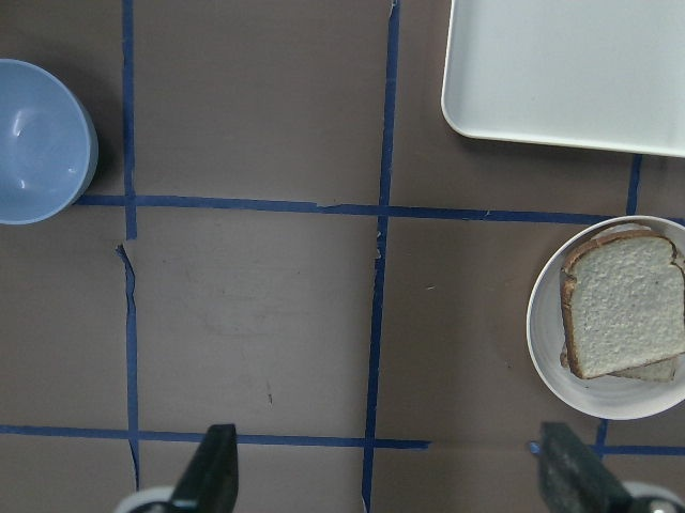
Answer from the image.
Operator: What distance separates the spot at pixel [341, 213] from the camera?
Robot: It's 47.9 centimetres away.
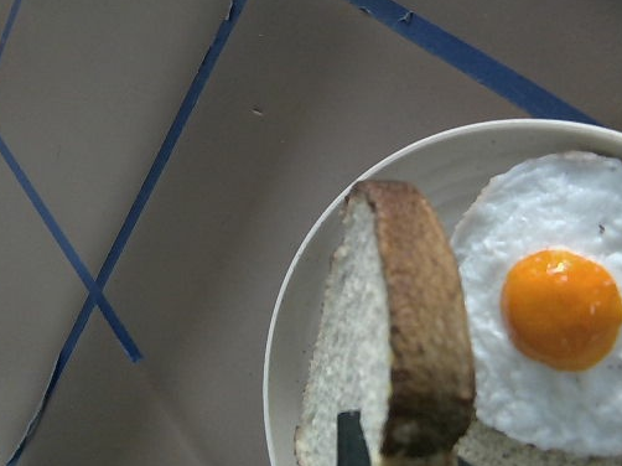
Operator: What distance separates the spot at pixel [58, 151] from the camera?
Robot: It's 42.2 centimetres away.
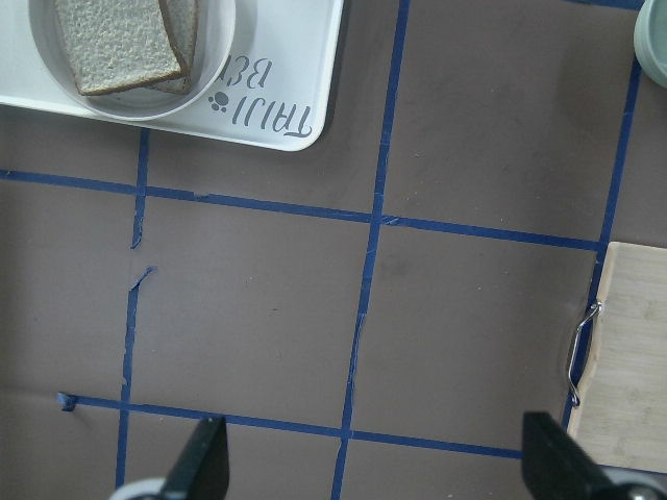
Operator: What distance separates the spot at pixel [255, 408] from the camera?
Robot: It's 53.3 centimetres away.
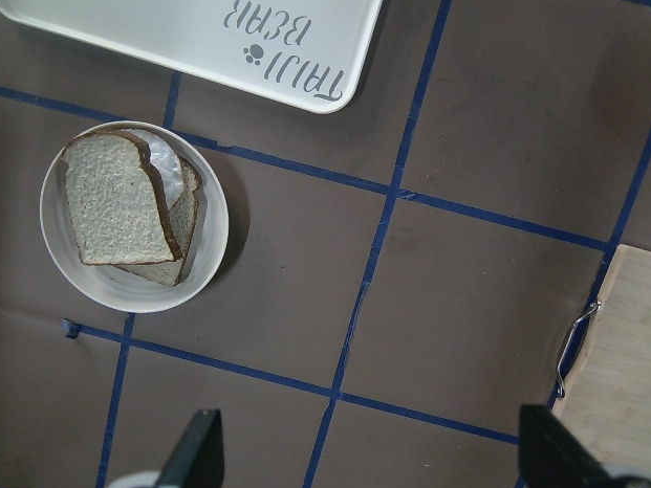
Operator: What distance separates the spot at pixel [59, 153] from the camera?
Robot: It's 49.7 centimetres away.
